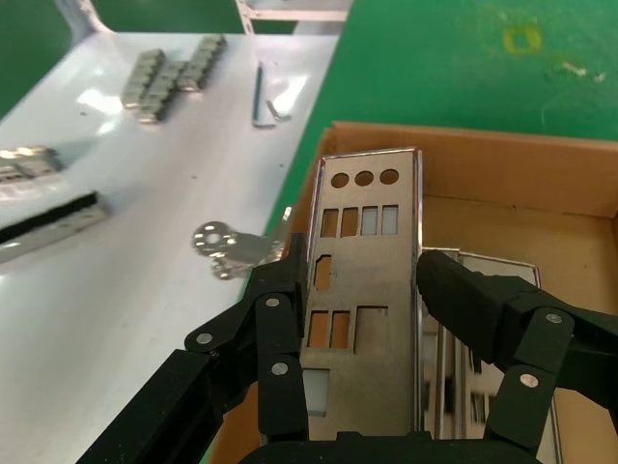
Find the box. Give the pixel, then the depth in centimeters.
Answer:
[499,164], 23.9 centimeters

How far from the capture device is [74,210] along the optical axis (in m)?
0.45

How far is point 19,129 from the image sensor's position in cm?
59.1

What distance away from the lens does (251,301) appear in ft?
0.40

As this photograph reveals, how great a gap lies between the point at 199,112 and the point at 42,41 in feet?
1.18

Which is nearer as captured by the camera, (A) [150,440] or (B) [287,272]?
(A) [150,440]

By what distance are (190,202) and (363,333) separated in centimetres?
34.8

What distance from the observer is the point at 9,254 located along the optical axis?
1.470 ft

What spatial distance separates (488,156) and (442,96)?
11.4 centimetres

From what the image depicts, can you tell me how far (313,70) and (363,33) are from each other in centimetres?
19.3

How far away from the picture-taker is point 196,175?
485 mm

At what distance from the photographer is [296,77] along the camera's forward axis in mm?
571

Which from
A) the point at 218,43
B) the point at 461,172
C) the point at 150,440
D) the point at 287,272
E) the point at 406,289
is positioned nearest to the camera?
the point at 150,440

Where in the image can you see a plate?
(363,289)

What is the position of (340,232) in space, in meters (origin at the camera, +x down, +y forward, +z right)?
(0.000, 0.183, 0.014)

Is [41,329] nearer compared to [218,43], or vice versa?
[41,329]

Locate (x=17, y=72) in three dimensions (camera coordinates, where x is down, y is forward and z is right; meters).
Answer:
(-0.244, 0.666, -0.446)

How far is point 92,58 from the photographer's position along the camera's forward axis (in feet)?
2.22

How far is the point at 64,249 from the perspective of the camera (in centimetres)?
45.1
